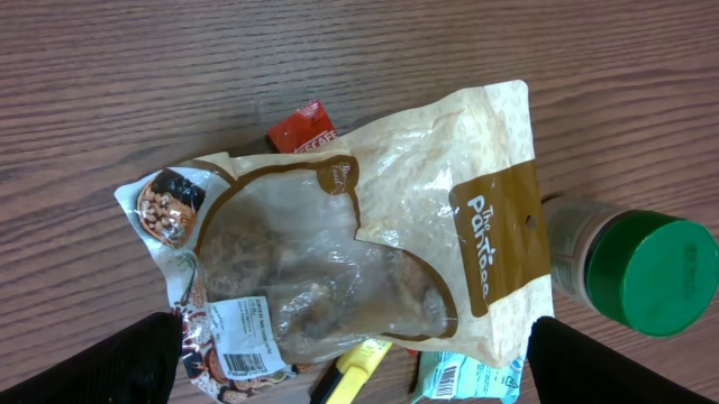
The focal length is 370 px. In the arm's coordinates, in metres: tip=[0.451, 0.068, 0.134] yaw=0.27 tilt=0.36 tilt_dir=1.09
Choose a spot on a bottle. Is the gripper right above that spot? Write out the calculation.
Bottle: pixel (635, 257)
Spot straight below the gripper: (310, 238)
Error right in the image ~ 0.159 m
Error up in the image ~ -0.009 m
Image right, in the arm's axes = (cos(yaw), sin(yaw)) = (cos(0.27), sin(0.27)) = (0.964, 0.267)
Image up, in the arm's axes = (-sin(yaw), cos(yaw)) = (-0.267, 0.964)
Move = error right * image right + error up * image up = 0.159 * (0.964, 0.267) + (-0.009) * (-0.267, 0.964) = (0.156, 0.034) m
New position = tip + move = (0.451, 0.068) + (0.156, 0.034) = (0.607, 0.102) m
Length of the move = sqrt(0.156**2 + 0.034**2) = 0.160 m
Lined up (within 0.02 m)? 0.160 >= 0.02, so no
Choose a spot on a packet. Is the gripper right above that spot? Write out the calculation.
Packet: pixel (351, 242)
Spot straight below the gripper: (310, 238)
Error right in the image ~ 0.020 m
Error up in the image ~ -0.002 m
Image right, in the arm's axes = (cos(yaw), sin(yaw)) = (cos(0.27), sin(0.27)) = (0.964, 0.267)
Image up, in the arm's axes = (-sin(yaw), cos(yaw)) = (-0.267, 0.964)
Move = error right * image right + error up * image up = 0.020 * (0.964, 0.267) + (-0.002) * (-0.267, 0.964) = (0.020, 0.003) m
New position = tip + move = (0.451, 0.068) + (0.020, 0.003) = (0.471, 0.071) m
Length of the move = sqrt(0.020**2 + 0.003**2) = 0.02022 m
Lined up (within 0.02 m)? 0.02022 >= 0.02, so no
